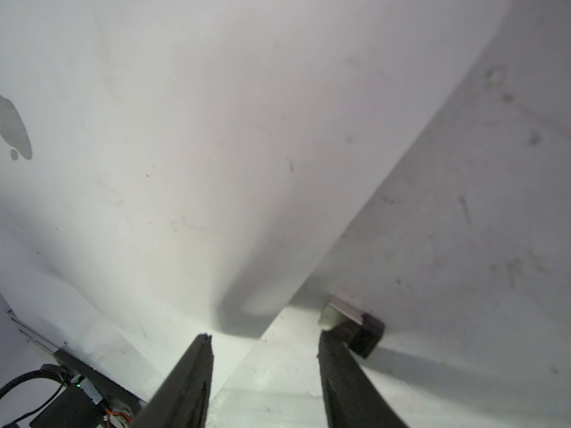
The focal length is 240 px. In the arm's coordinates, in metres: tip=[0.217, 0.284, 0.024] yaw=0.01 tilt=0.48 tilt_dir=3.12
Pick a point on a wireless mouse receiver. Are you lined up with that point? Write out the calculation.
Wireless mouse receiver: at (358, 329)
Where the gripper would land: (278, 321)
Gap right in the image ≈ 0.031 m
Gap up in the image ≈ 0.015 m, ignoring height (the point only appears below the landing spot because of the viewpoint)
Image right, in the arm's axes = (cos(yaw), sin(yaw)) = (cos(0.01), sin(0.01)) = (1.000, 0.010)
Image up, in the arm's axes = (-sin(yaw), cos(yaw)) = (-0.010, 1.000)
Move = gap right × image right + gap up × image up = 0.031 × (1.000, 0.010) + 0.015 × (-0.010, 1.000) = (0.031, 0.015) m
Goal = tip + move = (0.217, 0.284) + (0.031, 0.015) = (0.248, 0.299) m
Distance to move = √(0.031² + 0.015²) = 0.034 m
Lined up (within 0.02 m)? 0.034 ≥ 0.02, so no
